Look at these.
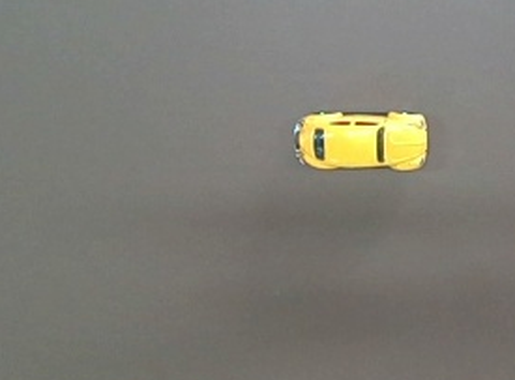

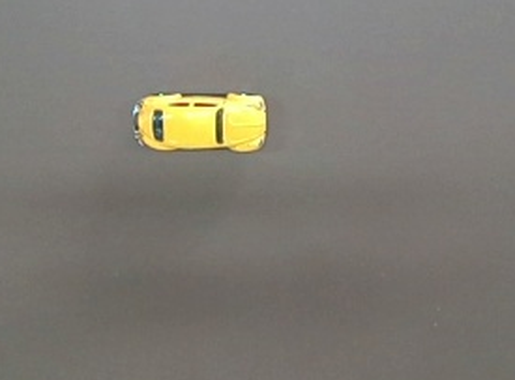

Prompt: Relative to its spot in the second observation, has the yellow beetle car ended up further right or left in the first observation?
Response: Right.

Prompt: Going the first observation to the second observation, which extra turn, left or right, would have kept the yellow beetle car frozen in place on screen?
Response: Left.

